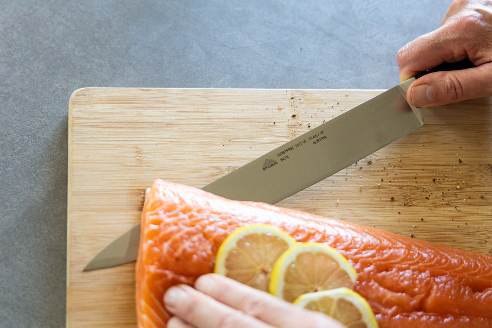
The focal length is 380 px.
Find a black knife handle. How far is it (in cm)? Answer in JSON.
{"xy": [448, 67], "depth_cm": 28.0}
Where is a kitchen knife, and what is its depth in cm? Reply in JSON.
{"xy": [305, 159], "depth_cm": 27.2}
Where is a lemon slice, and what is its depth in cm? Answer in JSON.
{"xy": [309, 270], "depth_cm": 22.0}
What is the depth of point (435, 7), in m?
0.382
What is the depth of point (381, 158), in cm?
29.7
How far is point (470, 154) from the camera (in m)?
0.301
